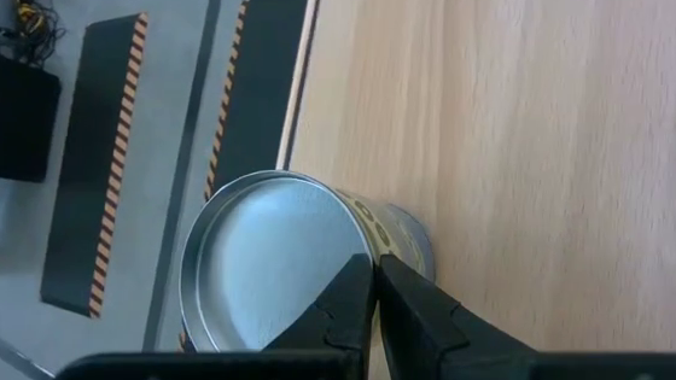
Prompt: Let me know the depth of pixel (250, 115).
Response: It's 1466 mm away.

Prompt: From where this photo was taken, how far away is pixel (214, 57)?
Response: I'd estimate 1621 mm.

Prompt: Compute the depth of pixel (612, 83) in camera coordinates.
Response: About 168 mm.

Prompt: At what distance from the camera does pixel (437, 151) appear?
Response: Its depth is about 196 mm.

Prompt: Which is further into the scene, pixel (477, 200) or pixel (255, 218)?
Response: Pixel (477, 200), I'd say.

